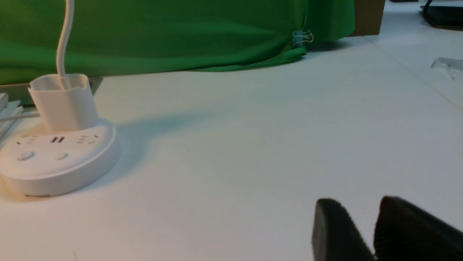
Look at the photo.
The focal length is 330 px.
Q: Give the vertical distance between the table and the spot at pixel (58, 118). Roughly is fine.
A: around 5 cm
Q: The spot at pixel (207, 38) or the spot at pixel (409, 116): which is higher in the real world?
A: the spot at pixel (207, 38)
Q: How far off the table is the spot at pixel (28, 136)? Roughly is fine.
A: around 3 cm
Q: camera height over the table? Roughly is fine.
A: around 25 cm
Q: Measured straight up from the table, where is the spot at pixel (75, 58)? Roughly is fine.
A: around 4 cm
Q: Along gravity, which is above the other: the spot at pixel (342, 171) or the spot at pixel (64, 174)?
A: the spot at pixel (64, 174)
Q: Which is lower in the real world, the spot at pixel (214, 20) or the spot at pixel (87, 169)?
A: the spot at pixel (87, 169)
